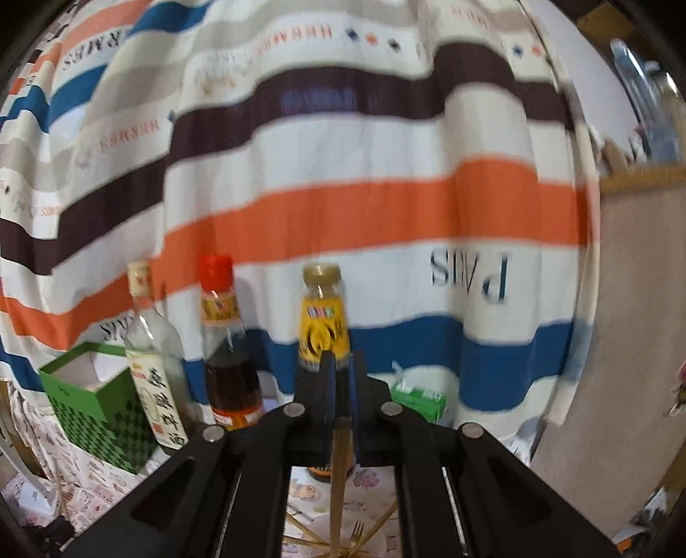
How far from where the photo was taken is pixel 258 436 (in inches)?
2.50

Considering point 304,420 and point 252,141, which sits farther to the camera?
point 252,141

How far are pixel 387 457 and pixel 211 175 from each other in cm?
28.4

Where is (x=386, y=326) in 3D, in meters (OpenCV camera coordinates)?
(0.047, 0.037, 0.266)

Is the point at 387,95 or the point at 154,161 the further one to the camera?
the point at 154,161

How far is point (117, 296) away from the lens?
0.275 meters

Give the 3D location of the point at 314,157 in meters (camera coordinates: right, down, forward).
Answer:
(-0.023, -0.116, 0.209)

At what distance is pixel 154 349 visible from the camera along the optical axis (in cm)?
22.2

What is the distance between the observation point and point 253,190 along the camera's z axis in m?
0.235

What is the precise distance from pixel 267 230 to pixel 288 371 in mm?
142

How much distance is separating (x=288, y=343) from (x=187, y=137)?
9.68 inches

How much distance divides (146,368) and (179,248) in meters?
0.138

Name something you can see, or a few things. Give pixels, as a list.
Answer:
- cup (377, 544)

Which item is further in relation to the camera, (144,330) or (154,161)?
(154,161)

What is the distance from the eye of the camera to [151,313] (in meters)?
0.233

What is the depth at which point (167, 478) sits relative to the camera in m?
0.043

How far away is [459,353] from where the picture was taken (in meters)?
0.245

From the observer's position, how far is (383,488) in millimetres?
235
